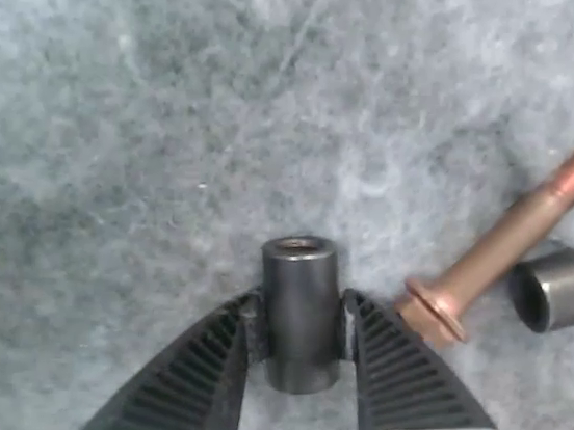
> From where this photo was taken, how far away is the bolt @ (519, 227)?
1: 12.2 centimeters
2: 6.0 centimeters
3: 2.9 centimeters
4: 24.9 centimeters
1
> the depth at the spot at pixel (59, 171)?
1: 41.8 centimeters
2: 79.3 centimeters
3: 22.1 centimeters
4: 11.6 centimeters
4
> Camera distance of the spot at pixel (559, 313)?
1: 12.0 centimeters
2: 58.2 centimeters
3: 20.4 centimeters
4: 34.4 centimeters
1
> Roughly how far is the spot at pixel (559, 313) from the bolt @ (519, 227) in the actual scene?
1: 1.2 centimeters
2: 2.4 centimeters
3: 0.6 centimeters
2
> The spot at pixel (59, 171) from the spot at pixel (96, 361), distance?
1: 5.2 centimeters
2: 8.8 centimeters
1
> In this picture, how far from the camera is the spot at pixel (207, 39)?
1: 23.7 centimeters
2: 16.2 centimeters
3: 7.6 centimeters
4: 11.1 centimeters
4
